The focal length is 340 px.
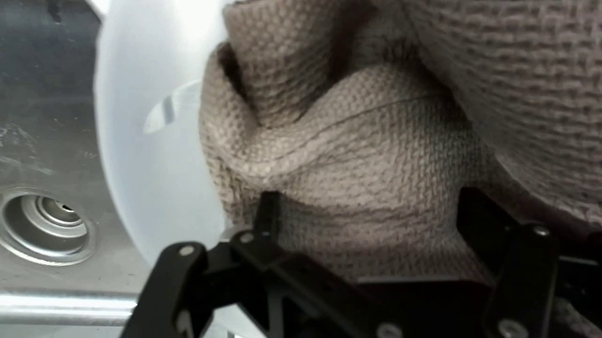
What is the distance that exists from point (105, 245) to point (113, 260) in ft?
0.078

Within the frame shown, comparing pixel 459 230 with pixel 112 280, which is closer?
pixel 459 230

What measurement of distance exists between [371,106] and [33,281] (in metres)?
0.502

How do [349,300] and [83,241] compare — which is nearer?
[349,300]

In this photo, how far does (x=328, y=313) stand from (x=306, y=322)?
0.038 ft

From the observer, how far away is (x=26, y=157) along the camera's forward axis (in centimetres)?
33.2

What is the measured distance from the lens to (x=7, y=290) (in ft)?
1.445

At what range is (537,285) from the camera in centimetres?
8.4

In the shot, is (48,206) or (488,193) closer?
(488,193)

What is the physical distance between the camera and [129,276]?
431 mm

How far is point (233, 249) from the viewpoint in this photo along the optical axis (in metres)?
0.112

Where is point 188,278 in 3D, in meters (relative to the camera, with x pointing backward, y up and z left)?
(-0.097, -0.030, 0.032)

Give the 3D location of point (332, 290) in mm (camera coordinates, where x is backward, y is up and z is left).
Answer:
(-84, -29, -7)

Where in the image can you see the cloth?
[367, 164]

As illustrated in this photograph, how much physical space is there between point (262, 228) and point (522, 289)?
0.260 ft

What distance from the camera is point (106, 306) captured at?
1.446 feet

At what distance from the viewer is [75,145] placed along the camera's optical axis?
326 mm

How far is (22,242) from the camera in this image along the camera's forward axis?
0.408m
